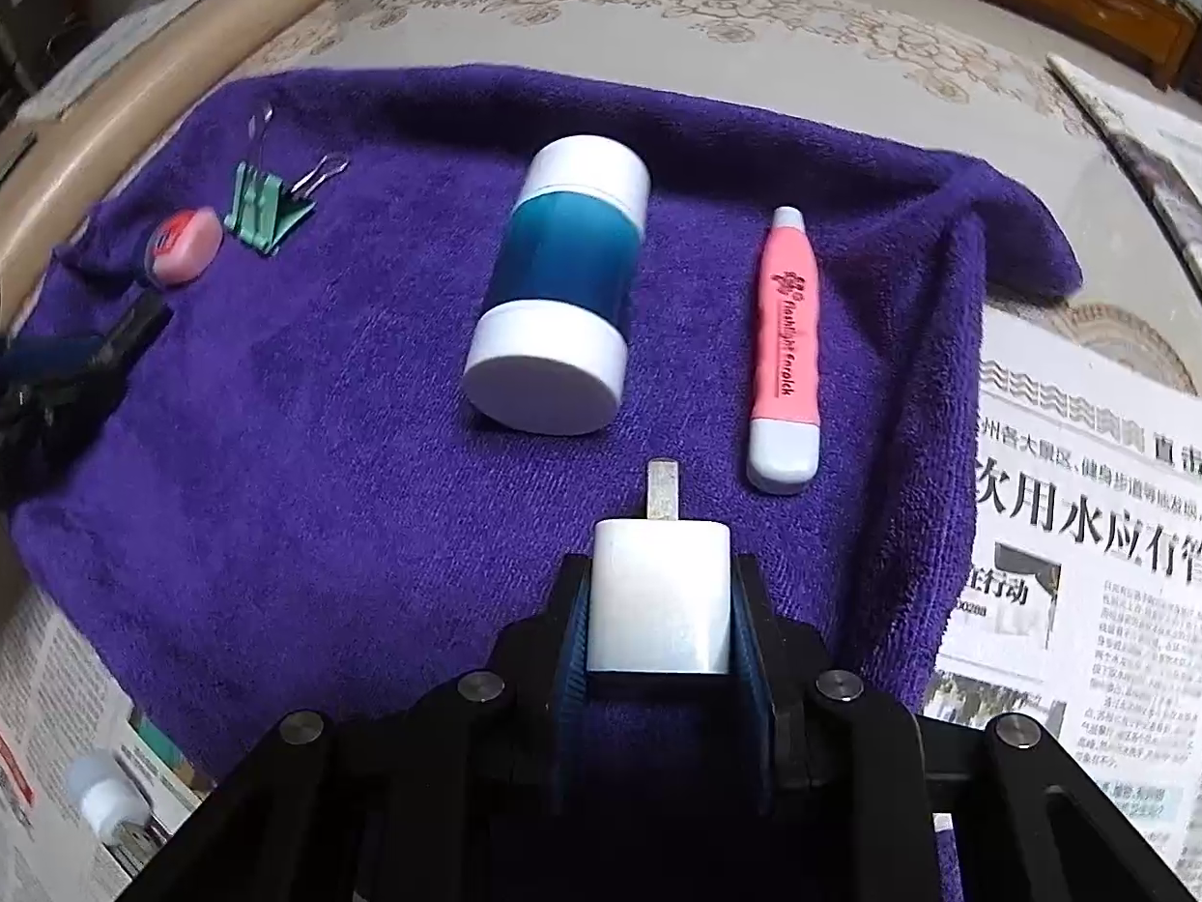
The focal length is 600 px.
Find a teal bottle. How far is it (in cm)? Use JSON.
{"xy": [562, 291], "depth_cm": 12.3}
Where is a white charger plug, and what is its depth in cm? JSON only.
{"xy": [659, 596], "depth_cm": 10.2}
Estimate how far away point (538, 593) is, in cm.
12.7
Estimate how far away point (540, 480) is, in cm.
14.0
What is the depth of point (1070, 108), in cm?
24.0
